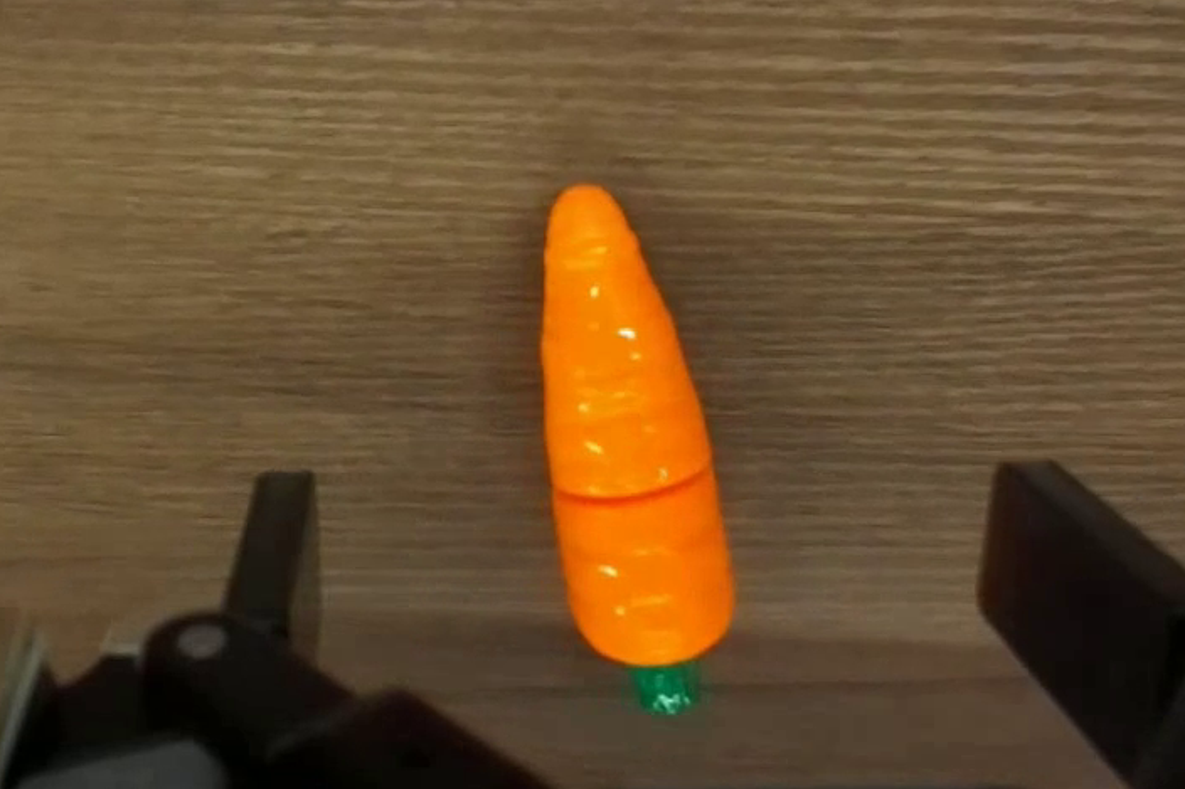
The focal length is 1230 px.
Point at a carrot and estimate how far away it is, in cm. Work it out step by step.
Position in the image: (632, 446)
Edges: (585, 186), (662, 667)
Size in pixels = √((662 - 585)² + (667 - 186)²) = 487 px
Physical size ≈ 9.9 cm
Distance from the camera = focal length · physical size / size in pixels = 1230 · 9.9 / 487 = 25.0 cm
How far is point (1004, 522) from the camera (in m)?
0.158
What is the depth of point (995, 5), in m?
0.241
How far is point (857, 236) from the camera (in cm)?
25.8
